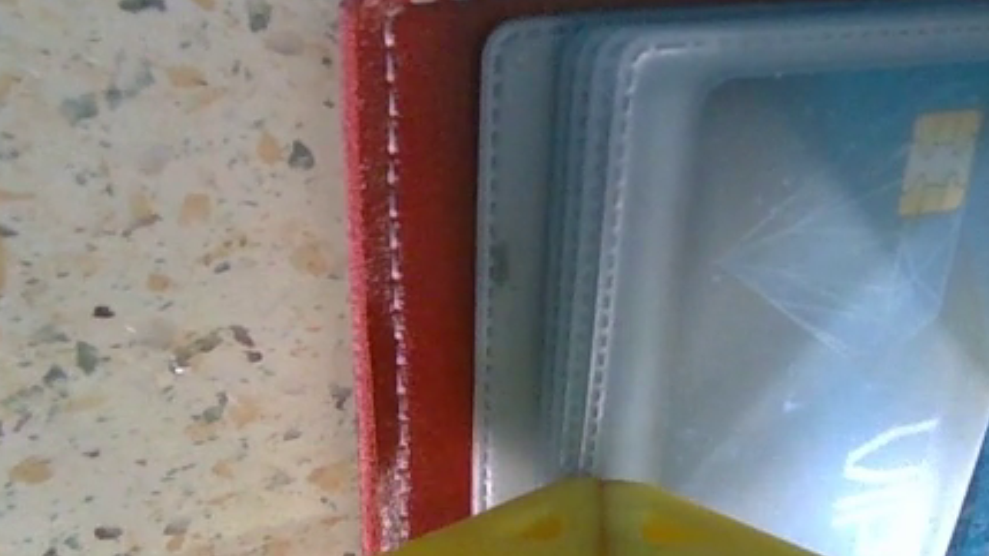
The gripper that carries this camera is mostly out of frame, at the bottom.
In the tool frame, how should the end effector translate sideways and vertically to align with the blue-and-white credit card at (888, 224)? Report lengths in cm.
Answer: right by 3.0 and up by 2.8
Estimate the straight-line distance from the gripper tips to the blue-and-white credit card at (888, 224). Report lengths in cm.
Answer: 4.4
